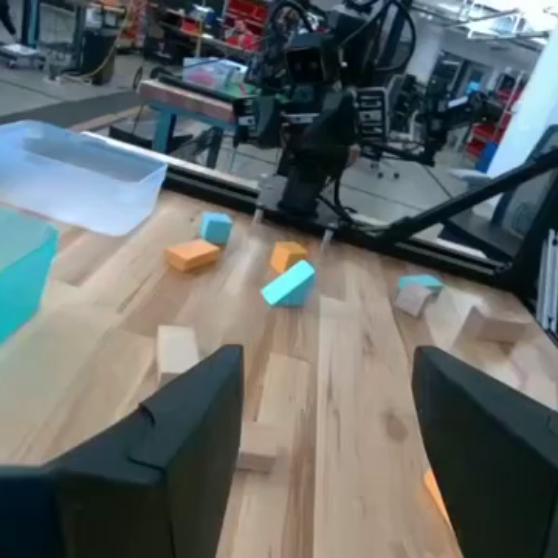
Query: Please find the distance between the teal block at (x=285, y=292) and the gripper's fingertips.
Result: 40.6 cm, roughly.
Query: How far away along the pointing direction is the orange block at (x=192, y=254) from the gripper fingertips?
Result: Around 41.1 cm forward.
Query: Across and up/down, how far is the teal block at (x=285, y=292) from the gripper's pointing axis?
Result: The gripper should go 1.7 cm left and 12.8 cm down.
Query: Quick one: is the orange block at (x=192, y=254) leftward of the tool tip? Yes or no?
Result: Yes
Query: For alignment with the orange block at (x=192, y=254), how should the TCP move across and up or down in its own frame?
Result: Shift 11.5 cm left and 9.7 cm down.
